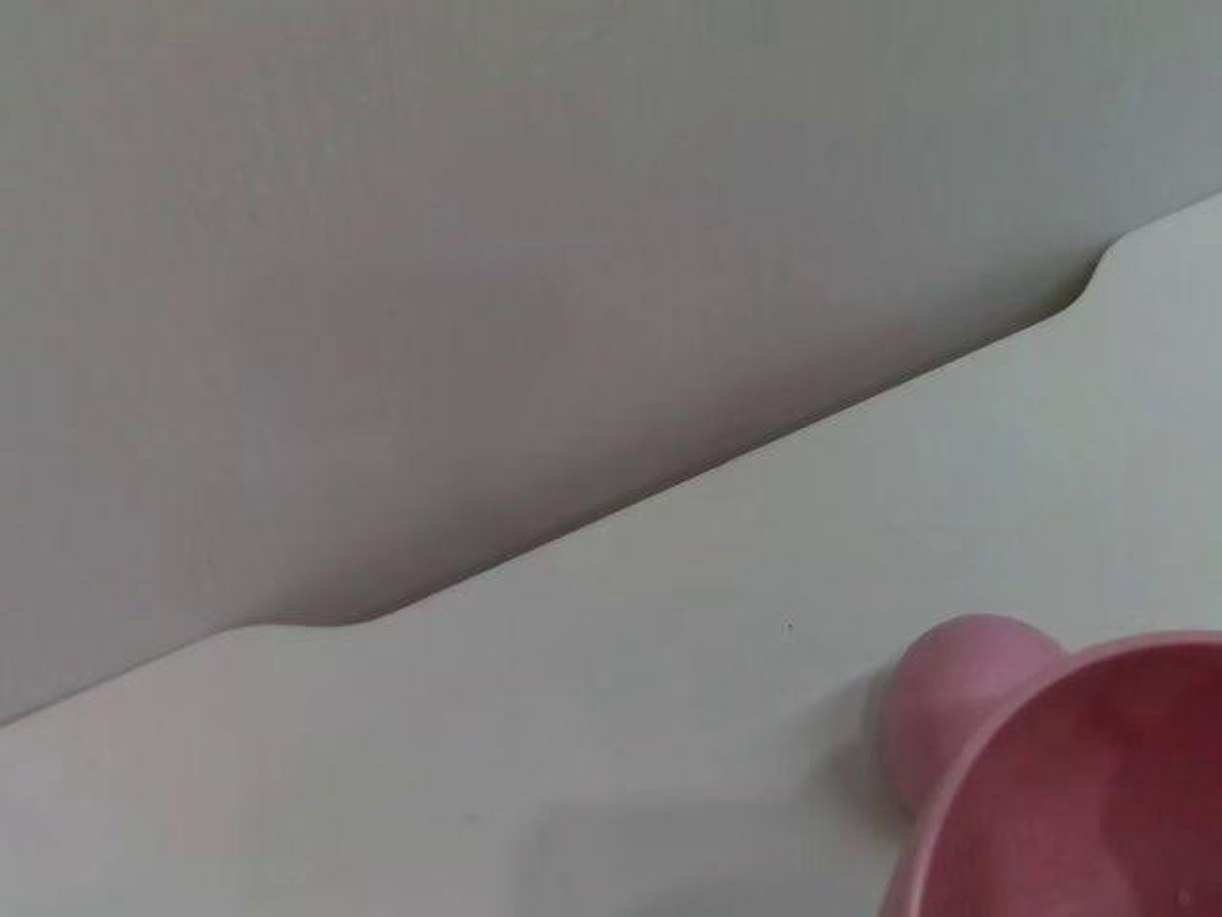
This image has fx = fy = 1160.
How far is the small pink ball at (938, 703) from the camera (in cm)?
33.9
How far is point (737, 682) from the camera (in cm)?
39.5
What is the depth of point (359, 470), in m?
0.399
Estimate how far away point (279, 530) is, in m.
0.402
